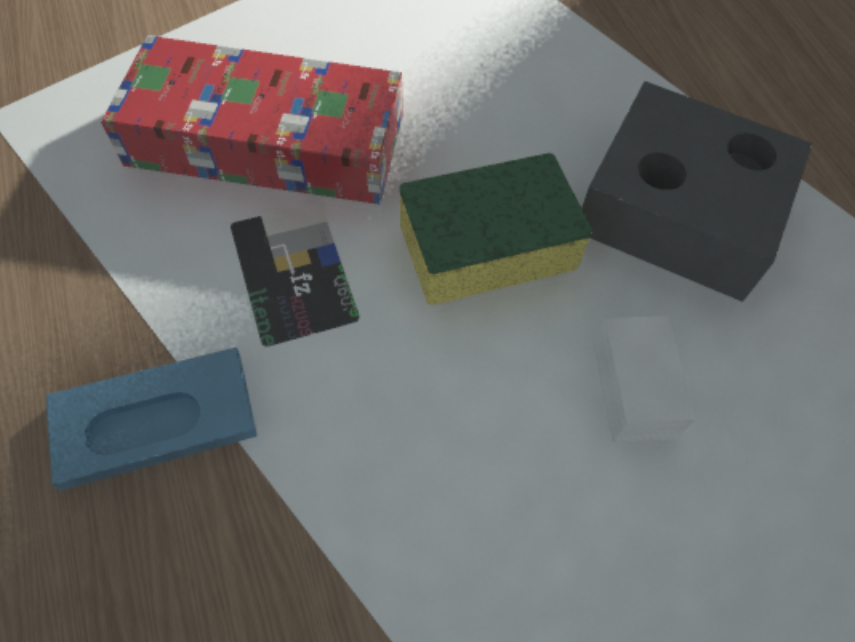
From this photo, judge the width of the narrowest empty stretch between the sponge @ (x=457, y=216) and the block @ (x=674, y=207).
0.8 cm.
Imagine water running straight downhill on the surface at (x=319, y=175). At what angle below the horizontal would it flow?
90 deg.
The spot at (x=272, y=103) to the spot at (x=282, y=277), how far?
10.3 cm.
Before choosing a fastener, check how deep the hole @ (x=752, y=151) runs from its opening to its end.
1.6 cm.
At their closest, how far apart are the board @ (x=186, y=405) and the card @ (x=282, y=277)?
1.2 cm.
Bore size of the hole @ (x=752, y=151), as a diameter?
2.9 cm.
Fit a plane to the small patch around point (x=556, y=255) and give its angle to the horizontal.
89 deg.
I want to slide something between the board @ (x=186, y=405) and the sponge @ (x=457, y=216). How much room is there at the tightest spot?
10.3 cm.
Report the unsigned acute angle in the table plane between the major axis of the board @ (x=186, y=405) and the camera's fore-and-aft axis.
70 deg.
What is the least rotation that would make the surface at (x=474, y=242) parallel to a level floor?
0 deg.
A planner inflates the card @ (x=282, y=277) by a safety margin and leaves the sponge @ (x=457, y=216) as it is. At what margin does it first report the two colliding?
3.8 cm.
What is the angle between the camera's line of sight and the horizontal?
60 deg.
